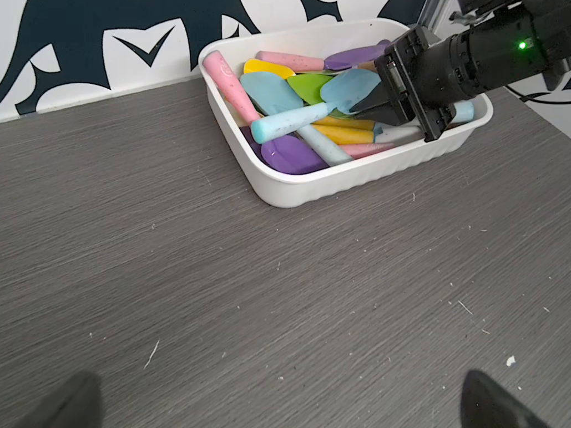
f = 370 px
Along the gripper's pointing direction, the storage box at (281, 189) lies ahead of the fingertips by 11.2 inches.
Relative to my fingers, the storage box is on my right.
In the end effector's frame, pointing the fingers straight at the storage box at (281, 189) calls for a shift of 0.4 inches to the right and 3.6 inches down.
